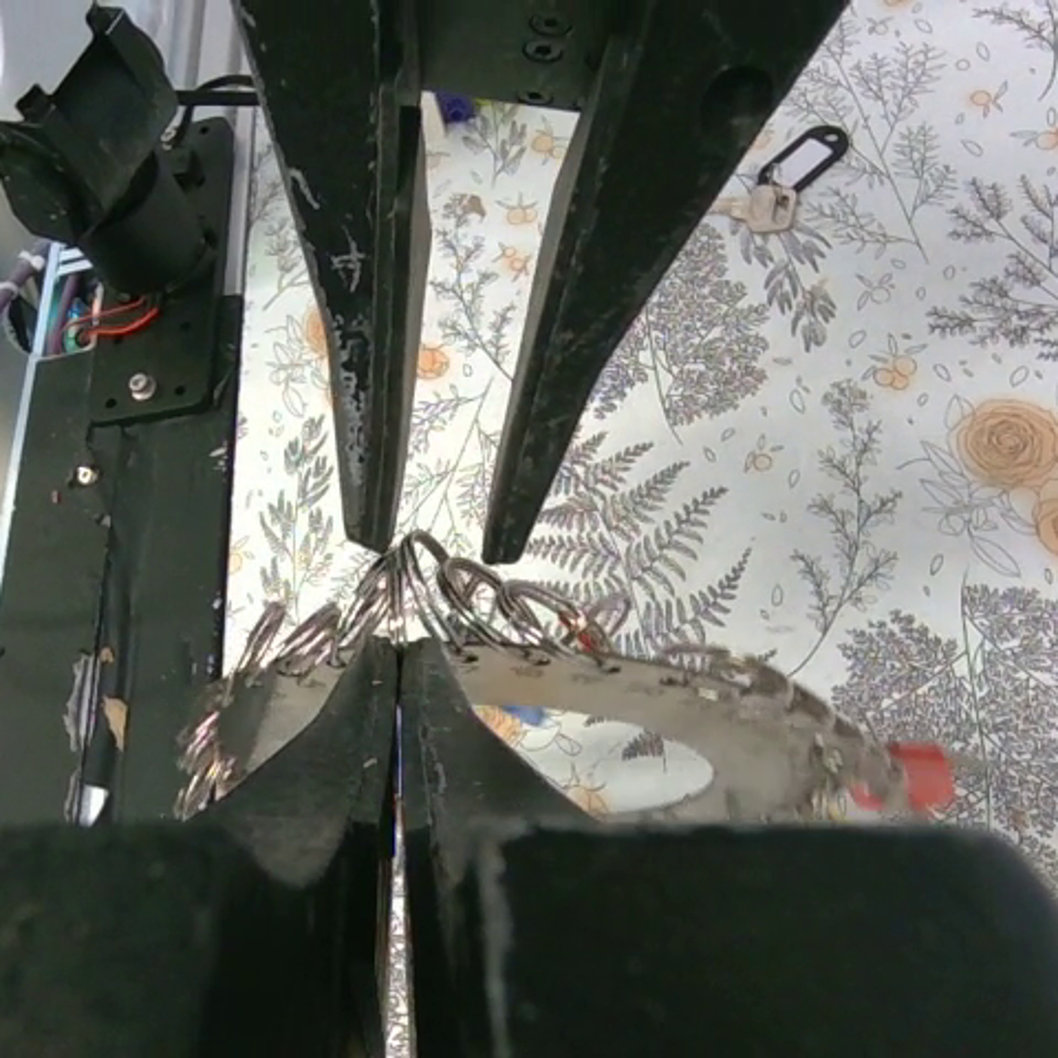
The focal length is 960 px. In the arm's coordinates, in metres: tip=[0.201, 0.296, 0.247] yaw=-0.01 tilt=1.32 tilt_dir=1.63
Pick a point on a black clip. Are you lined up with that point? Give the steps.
Black clip: at (827, 137)
Spot straight below the gripper: (579, 847)
Error right in the image: about 0.142 m
Error up in the image: about 0.316 m
Image right, in the arm's axes = (cos(yaw), sin(yaw)) = (cos(-0.01), sin(-0.01)) = (1.000, -0.010)
Image up, in the arm's axes = (-sin(yaw), cos(yaw)) = (0.010, 1.000)
Move = error right * image right + error up * image up = 0.142 * (1.000, -0.010) + 0.316 * (0.010, 1.000) = (0.145, 0.315) m
New position = tip + move = (0.201, 0.296) + (0.145, 0.315) = (0.346, 0.611) m
Length of the move = sqrt(0.145^2 + 0.315^2) = 0.347 m
Lined up (within 0.02 m)? 0.347 >= 0.02, so no
